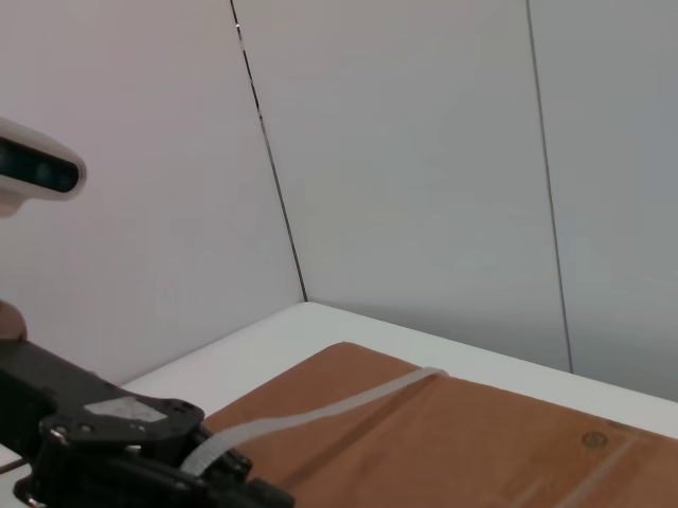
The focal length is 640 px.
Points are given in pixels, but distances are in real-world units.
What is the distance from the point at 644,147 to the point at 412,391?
27.6 cm

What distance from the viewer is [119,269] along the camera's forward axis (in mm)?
735

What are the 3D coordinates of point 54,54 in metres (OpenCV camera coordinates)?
(-0.302, -0.209, 0.671)

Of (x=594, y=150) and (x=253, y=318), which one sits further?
(x=253, y=318)

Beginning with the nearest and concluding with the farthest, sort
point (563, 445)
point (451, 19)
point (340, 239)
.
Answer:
point (563, 445) < point (451, 19) < point (340, 239)

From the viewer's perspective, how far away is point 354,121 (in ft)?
2.356

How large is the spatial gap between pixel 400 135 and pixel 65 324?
0.416m

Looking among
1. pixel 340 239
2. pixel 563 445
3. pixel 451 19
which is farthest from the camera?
pixel 340 239

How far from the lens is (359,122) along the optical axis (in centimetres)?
71.4

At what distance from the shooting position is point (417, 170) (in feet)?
2.239

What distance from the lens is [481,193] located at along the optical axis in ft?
2.101

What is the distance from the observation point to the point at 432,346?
2.138ft

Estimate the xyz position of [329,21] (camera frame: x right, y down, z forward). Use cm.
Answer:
(-1.7, -25.1, 69.1)

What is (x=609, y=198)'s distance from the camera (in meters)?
0.558

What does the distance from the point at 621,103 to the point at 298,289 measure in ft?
1.621

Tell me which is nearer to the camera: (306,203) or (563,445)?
(563,445)

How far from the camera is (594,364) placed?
629 mm

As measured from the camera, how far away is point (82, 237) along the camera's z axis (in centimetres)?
70.6

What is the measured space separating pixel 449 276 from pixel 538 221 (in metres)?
0.128

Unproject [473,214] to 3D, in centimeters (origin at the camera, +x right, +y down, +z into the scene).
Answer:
(13.0, -4.2, 65.6)

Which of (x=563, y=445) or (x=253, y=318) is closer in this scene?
(x=563, y=445)

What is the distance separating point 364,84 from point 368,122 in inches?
1.61

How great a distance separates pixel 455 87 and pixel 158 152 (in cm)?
35.1
